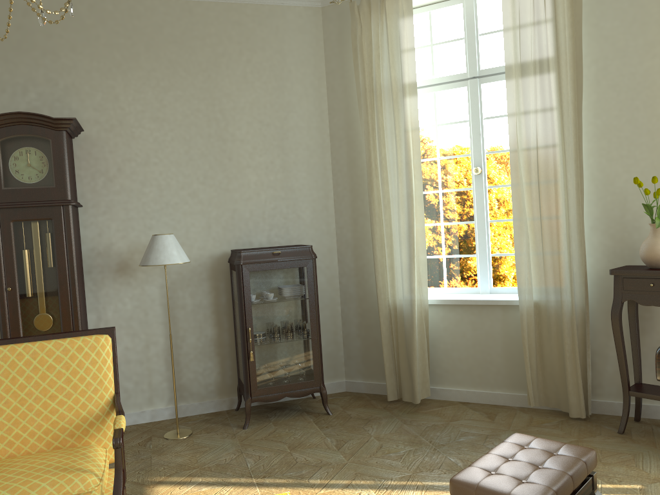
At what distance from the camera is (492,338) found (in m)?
4.62

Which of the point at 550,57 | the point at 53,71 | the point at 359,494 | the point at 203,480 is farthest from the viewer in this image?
the point at 53,71

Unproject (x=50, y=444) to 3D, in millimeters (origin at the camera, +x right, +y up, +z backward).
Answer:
(-1349, -951, -2759)

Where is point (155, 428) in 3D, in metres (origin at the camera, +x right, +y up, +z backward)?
(-1.40, -1.45, -4.58)

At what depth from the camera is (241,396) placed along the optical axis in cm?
489

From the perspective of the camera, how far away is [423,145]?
511 cm

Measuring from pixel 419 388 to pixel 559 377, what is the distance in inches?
42.6

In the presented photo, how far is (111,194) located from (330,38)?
7.67 feet

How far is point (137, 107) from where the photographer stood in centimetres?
469

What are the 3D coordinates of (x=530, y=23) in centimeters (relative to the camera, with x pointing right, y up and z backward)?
(146, 163, -417)

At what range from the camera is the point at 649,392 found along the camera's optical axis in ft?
12.4

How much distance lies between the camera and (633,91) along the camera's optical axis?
4.04m

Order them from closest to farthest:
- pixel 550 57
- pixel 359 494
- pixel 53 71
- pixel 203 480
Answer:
pixel 359 494
pixel 203 480
pixel 550 57
pixel 53 71

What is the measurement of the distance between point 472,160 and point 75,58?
11.0 ft

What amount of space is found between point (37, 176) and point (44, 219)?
30 cm

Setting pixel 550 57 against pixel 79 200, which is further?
pixel 79 200

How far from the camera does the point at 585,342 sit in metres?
4.18

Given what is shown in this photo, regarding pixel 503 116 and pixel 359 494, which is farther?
pixel 503 116

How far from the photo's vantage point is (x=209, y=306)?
489 centimetres

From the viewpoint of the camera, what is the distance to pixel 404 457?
371 cm

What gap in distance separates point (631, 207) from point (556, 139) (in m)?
0.73

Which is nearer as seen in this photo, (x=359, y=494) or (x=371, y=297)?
(x=359, y=494)

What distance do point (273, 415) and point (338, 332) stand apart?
3.18ft
